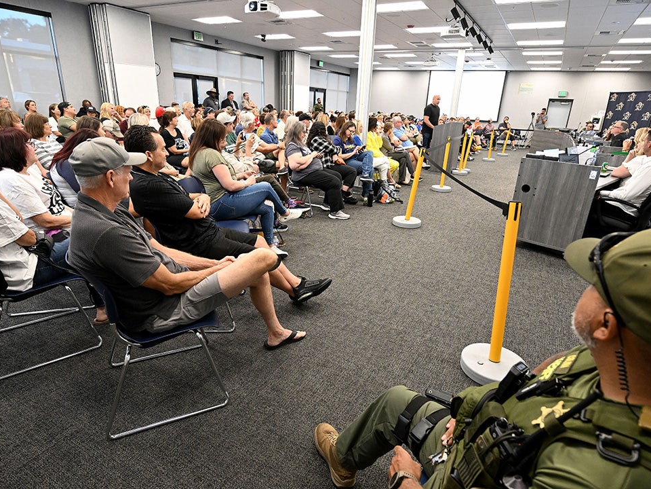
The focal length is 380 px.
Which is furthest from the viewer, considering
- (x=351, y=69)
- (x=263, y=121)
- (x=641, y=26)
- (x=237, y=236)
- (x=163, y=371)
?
(x=351, y=69)

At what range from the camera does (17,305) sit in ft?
8.79

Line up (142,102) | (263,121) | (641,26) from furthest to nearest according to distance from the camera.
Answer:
(142,102) → (641,26) → (263,121)

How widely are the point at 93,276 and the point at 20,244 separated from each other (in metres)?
0.74

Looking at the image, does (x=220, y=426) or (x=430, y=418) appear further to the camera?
(x=220, y=426)

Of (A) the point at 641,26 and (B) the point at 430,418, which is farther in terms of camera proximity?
(A) the point at 641,26

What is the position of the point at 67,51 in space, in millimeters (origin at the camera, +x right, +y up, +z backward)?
(-5658, 4248, -8635)

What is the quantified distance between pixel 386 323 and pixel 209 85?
12.3 meters

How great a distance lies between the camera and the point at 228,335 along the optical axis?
7.67ft

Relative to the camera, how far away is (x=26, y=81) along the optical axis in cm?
828

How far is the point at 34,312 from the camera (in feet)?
8.21

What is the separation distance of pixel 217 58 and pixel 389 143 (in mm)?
8587

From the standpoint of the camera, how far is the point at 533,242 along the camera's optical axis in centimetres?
368

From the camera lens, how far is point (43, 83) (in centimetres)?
853

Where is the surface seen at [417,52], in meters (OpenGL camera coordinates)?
(3.21, 6.66, -12.99)

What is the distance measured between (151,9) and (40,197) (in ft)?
27.7

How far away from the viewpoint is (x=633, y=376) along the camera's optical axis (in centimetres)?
67

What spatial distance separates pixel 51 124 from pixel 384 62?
1395 cm

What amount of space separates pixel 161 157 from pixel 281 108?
45.3 ft

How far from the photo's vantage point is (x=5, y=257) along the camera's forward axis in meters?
1.91

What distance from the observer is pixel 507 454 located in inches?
28.9

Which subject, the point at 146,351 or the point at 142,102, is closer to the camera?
the point at 146,351

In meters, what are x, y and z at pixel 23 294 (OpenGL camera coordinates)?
(-1.50, -0.25, -1.96)
